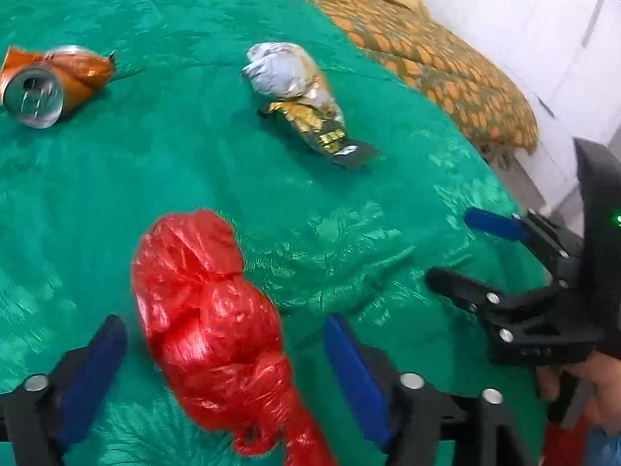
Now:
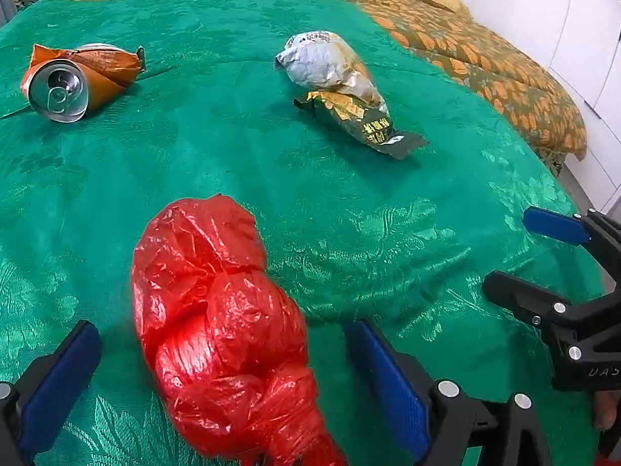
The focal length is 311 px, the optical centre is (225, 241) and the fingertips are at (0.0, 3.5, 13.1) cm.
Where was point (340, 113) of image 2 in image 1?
[300, 125]
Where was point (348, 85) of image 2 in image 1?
[308, 96]
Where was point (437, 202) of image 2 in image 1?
[385, 205]
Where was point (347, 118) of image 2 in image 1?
[306, 129]
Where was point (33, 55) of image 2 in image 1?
[6, 58]
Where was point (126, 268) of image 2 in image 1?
[120, 276]
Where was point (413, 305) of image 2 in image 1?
[366, 296]
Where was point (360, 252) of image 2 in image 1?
[318, 252]
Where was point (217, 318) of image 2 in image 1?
[209, 320]
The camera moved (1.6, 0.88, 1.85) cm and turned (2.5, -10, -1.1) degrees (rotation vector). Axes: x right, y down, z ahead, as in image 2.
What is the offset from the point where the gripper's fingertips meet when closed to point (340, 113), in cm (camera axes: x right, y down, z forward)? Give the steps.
In image 1: (300, 125)
Lens distortion: too large to triangulate
Estimated depth ~ 17.0 cm
Right of the camera ~ 7.0 cm
Down from the camera ~ -7.8 cm
From the fingertips = (right, down, depth) - fingertips = (7.0, -7.8, 17.0) - (0.0, 3.5, 13.1) = (7.0, -11.3, 3.9) cm
Would the fingertips close on that exact spot? no
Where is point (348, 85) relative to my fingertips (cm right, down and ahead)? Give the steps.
In image 1: (308, 96)
Lens distortion: too large to triangulate
Estimated depth ~ 17.7 cm
Right of the camera ~ 8.2 cm
Down from the camera ~ -10.4 cm
From the fingertips = (right, down, depth) - fingertips = (8.2, -10.4, 17.7) - (0.0, 3.5, 13.1) = (8.2, -13.9, 4.6) cm
Would the fingertips close on that exact spot? no
